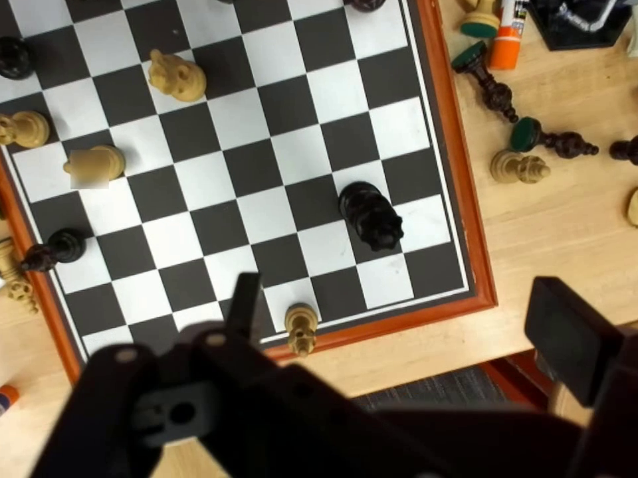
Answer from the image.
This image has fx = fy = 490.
(1) Along the viewing direction, how far away is the worktop located at column 560, row 233, in cm?
Solution: 41.0
(2) What is the depth value of the surface at column 401, row 189, in cm?
Solution: 39.2
(3) The surface at column 127, row 370 nearer to the lens than the chess board located at column 467, row 200?
Solution: yep
